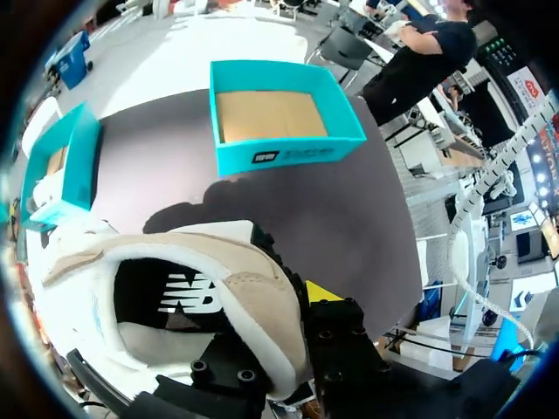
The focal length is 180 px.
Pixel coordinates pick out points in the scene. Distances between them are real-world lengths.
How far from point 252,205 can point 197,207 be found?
134mm

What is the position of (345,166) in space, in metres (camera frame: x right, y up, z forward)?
(0.174, 0.158, 0.568)

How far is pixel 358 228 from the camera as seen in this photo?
540 millimetres

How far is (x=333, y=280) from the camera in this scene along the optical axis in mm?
478

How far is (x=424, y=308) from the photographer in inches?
58.92

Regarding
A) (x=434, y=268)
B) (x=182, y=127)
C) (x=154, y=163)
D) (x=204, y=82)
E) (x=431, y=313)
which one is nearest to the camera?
(x=154, y=163)

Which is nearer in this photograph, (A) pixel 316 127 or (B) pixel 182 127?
(B) pixel 182 127

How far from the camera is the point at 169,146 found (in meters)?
0.384

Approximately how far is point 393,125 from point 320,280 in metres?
2.545

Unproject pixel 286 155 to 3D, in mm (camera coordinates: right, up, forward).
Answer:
(-12, 139, 421)

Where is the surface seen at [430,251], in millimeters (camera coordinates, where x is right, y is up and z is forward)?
(1808, -486, 1879)

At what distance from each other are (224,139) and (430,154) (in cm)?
221.4

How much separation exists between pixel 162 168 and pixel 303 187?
38.1 centimetres

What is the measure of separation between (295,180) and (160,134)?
1.346 ft

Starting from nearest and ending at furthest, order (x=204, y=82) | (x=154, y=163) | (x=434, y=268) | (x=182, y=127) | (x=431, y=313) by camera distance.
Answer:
(x=154, y=163) < (x=182, y=127) < (x=204, y=82) < (x=431, y=313) < (x=434, y=268)

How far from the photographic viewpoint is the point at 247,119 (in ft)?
1.545

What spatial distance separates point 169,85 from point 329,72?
0.538m

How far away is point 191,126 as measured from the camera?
1.356 feet

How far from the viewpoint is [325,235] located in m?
0.495

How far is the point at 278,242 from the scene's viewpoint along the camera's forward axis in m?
0.445

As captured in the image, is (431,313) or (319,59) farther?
(319,59)

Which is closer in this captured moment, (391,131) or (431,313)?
(431,313)

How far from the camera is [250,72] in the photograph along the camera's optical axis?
40.9 cm
